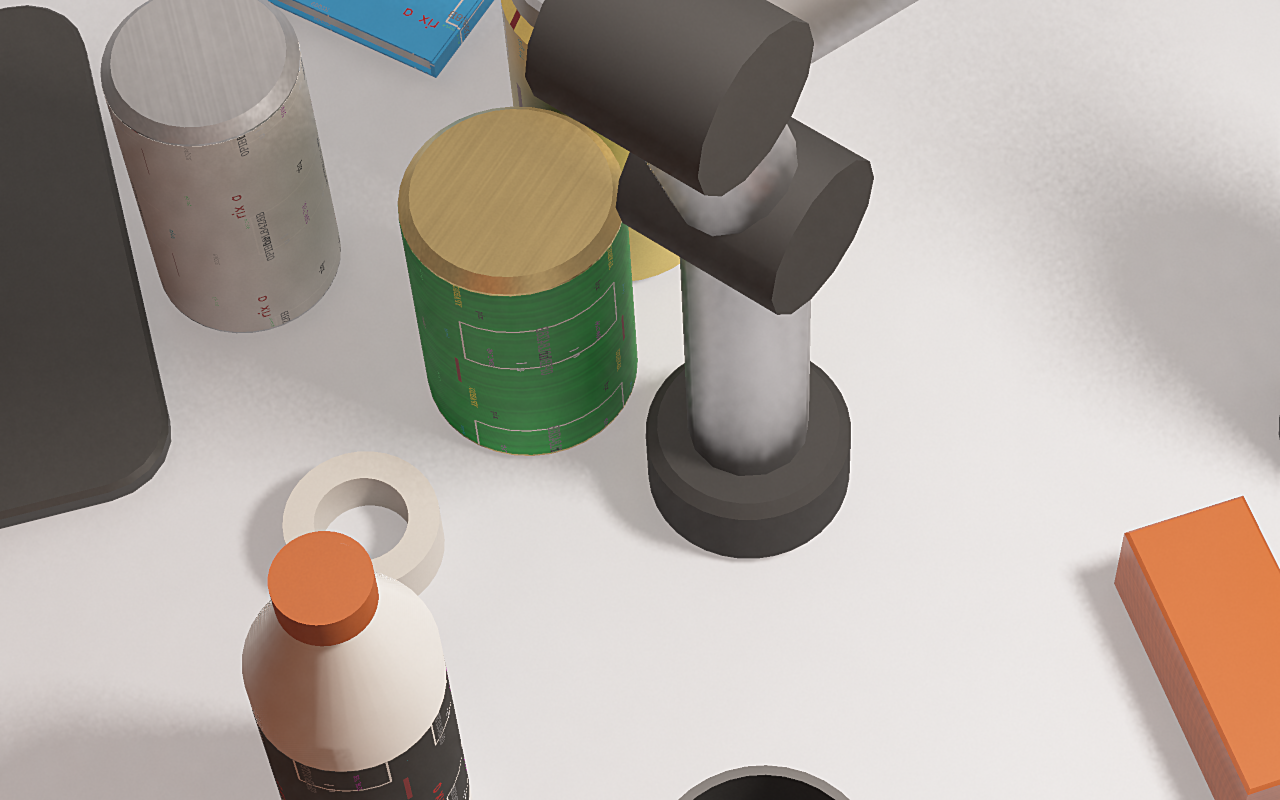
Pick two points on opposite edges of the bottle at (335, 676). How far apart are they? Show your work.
Physical size: about 5.8 cm
Edge pixels: (247, 694), (443, 655)
Apparent size = sqrt((443 - 247)^2 + (694 - 655)^2) = 200 px
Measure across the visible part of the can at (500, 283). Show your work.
Physical size: about 7.2 cm
Edge pixels: (412, 295), (630, 267)
Apparent size = sqrt((630 - 412)^2 + (295 - 267)^2) = 220 px
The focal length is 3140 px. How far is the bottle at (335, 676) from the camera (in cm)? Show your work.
Depth = focal length * physical size / apparent size = 3140 * 5.8 / 200 = 91.1 cm
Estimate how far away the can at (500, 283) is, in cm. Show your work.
Depth = focal length * physical size / apparent size = 3140 * 7.2 / 220 = 102.8 cm
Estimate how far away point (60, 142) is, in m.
1.15
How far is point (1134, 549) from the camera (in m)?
1.02
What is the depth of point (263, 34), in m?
1.03
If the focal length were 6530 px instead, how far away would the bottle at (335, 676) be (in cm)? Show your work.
Depth = focal length * physical size / apparent size = 6530 * 5.8 / 200 = 189.4 cm
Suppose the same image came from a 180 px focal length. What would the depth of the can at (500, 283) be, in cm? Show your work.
Depth = focal length * physical size / apparent size = 180 * 7.2 / 220 = 5.9 cm
